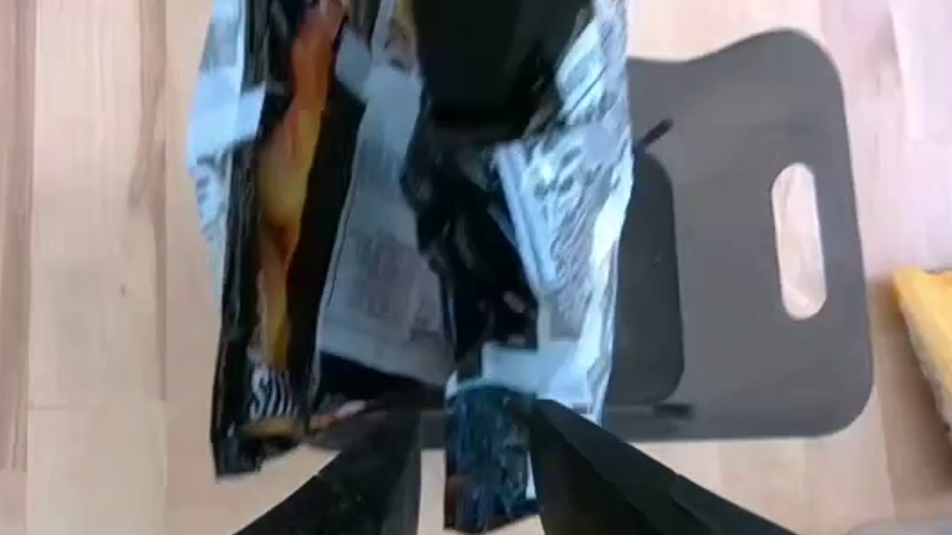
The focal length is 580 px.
Q: From the tips of the fingers, how far forward along the approach axis is the yellow Maruchan noodle packet seen at (945, 299)? Answer in inches.
A: 6.4 inches
Q: Which side would I find the yellow Maruchan noodle packet seen at (945, 299) on relative to my fingers, left or right?
A: Right
